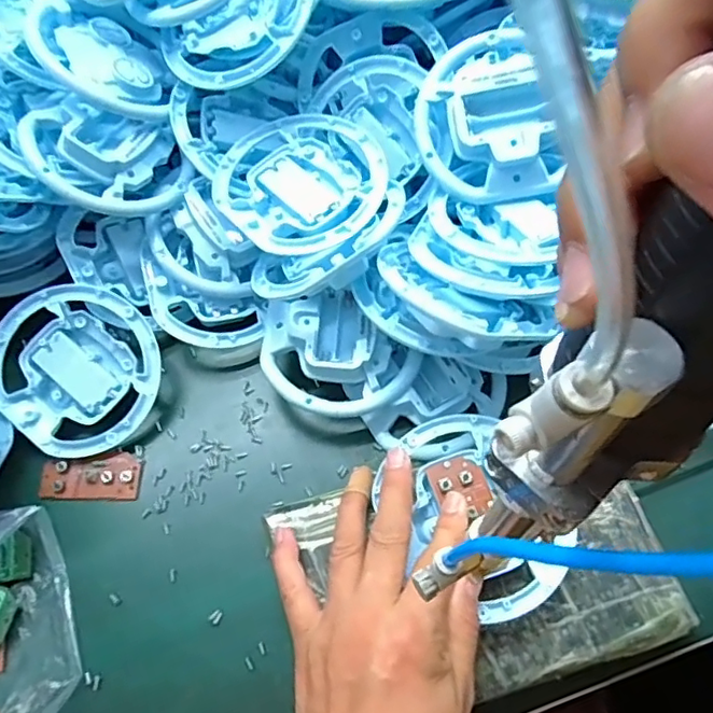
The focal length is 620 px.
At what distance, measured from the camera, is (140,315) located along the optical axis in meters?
0.394

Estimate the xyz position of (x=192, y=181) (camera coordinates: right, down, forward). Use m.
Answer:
(-0.108, -0.115, 0.408)

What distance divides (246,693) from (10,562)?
15.8 centimetres

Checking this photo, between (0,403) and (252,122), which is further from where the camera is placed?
(252,122)

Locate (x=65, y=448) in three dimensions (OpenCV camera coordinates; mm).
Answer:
(-183, 58, 388)

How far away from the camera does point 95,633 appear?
0.348 metres

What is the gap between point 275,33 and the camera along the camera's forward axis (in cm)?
36.9

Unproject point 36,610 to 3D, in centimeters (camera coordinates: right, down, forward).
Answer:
(-18.3, 14.5, 35.3)

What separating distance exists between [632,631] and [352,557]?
15.1cm

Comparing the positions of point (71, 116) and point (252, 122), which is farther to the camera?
point (252, 122)

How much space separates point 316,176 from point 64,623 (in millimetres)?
301

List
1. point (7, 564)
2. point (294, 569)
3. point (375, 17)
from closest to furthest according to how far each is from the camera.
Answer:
point (294, 569) → point (7, 564) → point (375, 17)

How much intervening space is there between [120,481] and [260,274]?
155 millimetres

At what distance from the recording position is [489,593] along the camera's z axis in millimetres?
330

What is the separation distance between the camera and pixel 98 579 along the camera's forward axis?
36.1 centimetres

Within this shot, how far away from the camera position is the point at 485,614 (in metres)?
0.307

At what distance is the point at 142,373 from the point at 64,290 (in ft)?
0.240

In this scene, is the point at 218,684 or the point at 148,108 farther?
the point at 148,108

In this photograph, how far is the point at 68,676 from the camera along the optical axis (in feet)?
1.100

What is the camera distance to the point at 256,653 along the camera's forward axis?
34.0 cm

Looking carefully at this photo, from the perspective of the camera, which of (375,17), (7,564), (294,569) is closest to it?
(294,569)

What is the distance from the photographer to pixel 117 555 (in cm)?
36.6
